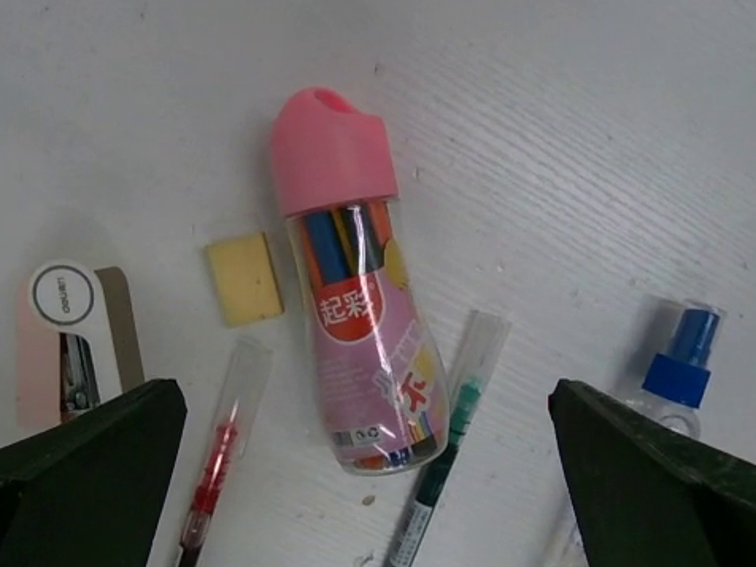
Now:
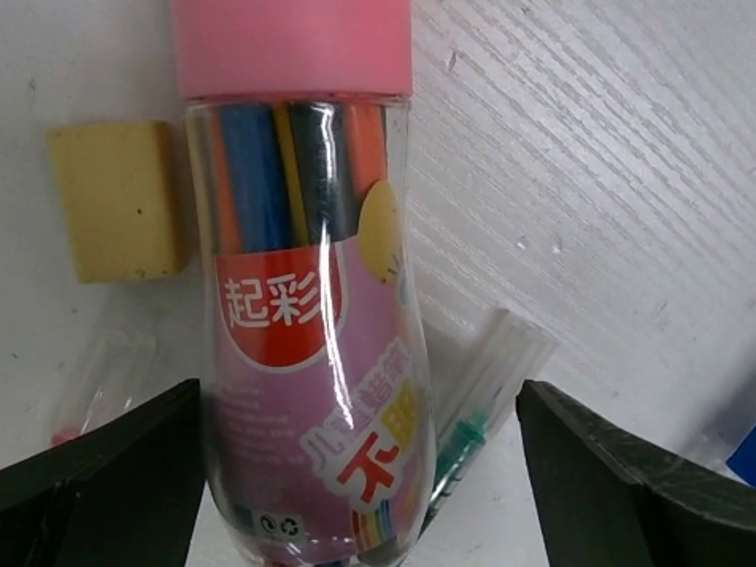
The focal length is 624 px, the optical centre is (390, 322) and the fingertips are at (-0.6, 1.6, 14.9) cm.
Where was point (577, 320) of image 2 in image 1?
[522, 309]
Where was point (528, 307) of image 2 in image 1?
[490, 306]
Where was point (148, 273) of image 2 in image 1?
[266, 316]
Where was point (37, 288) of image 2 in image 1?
[200, 337]
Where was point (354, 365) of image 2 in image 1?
[393, 336]
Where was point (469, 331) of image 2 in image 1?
[457, 327]
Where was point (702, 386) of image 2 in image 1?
[615, 340]
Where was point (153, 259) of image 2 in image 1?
[268, 307]
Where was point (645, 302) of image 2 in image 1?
[563, 291]
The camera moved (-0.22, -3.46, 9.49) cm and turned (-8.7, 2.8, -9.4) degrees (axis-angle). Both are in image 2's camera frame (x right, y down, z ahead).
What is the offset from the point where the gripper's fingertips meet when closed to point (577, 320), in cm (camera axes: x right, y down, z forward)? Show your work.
Same point in image 1: (522, 309)
Lens distortion: small
Without the rotation = (522, 309) rotated by (8.7, -2.8, 9.4) degrees = (500, 234)
Disparity in y = 234 - 320 = -86 px
Pixels from centre = 234 - 322 = -88 px
Depth = (focal length * move down - pixels from centre * move ahead) / disparity = (624 * (-3.46) - (-88) * 9.49) / (-86) = (-2159.04 - (-835.12)) / (-86) = -1323.92 / (-86) = 15.4 cm
Right of the camera = (x - centre x) * depth / focal length = (577 - 390) * 15.4 / 624 = 4.6 cm
Down from the camera = (y - centre y) * depth / focal length = (320 - 322) * 15.4 / 624 = 0.0 cm
Offset = (right, down, depth) - fingertips = (4.6, 0.0, 15.4) - (-0.6, 1.6, 14.9) = (5.2, -1.6, 0.5) cm
Between the fingers? no
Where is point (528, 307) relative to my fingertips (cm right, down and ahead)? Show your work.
Same point in image 1: (490, 306)
Lens distortion: small
Without the rotation = (490, 306) rotated by (8.7, -2.8, 9.4) degrees = (469, 225)
Disparity in y = 225 - 307 = -82 px
Pixels from centre = 225 - 322 = -97 px
Depth = (focal length * move down - pixels from centre * move ahead) / disparity = (624 * (-3.46) - (-97) * 9.49) / (-82) = (-2159.04 - (-920.53)) / (-82) = -1238.51 / (-82) = 15.1 cm
Right of the camera = (x - centre x) * depth / focal length = (528 - 390) * 15.1 / 624 = 3.3 cm
Down from the camera = (y - centre y) * depth / focal length = (307 - 322) * 15.1 / 624 = -0.4 cm
Offset = (right, down, depth) - fingertips = (3.3, -0.4, 15.1) - (-0.6, 1.6, 14.9) = (3.9, -2.0, 0.2) cm
Between the fingers? no
